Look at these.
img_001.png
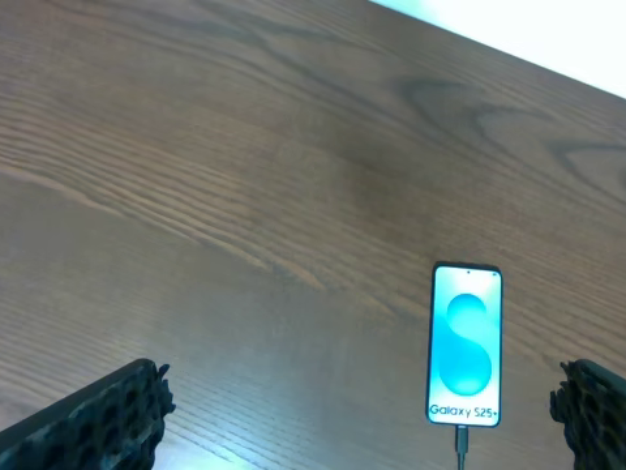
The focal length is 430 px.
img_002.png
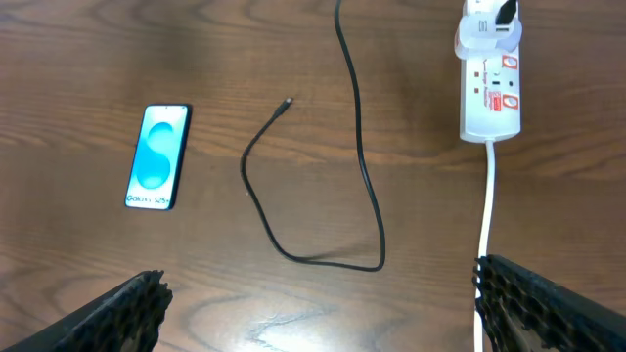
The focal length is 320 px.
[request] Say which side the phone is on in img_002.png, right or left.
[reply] Left.
